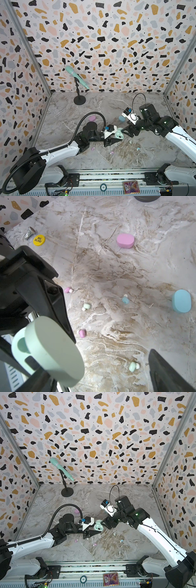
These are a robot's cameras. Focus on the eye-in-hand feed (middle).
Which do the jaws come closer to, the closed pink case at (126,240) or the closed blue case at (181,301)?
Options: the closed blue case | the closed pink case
the closed blue case

